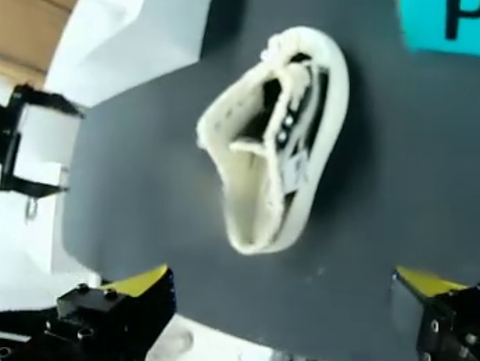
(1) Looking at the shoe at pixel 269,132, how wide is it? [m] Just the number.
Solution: 0.133
